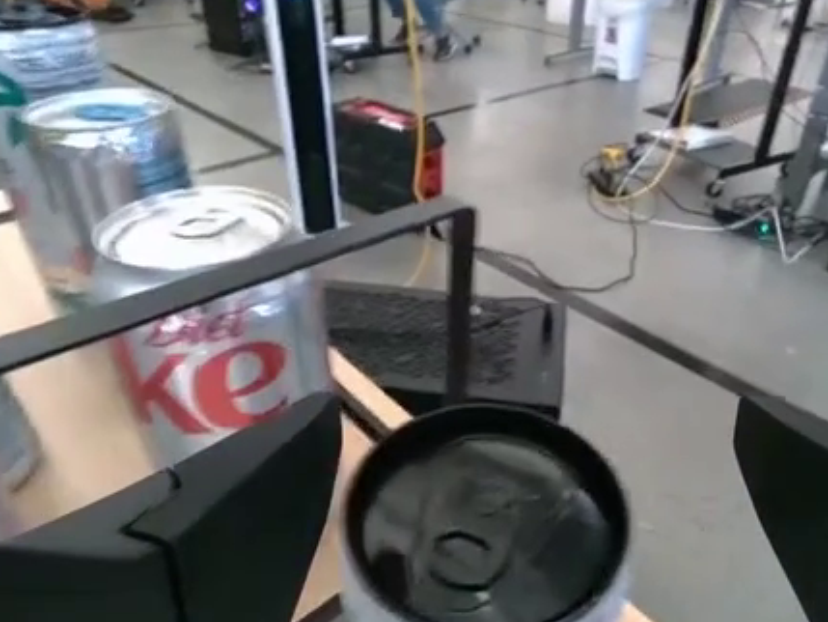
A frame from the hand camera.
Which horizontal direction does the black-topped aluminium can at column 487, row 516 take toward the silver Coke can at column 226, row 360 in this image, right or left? Left.
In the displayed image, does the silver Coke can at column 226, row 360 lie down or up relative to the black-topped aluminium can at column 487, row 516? Up.
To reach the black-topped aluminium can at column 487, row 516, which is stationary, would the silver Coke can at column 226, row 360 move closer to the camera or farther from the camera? Closer.
